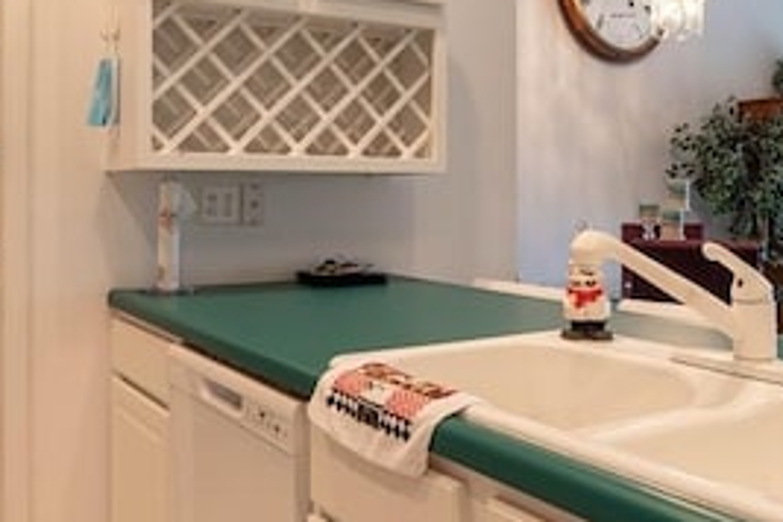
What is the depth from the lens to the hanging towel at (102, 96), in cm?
202.5
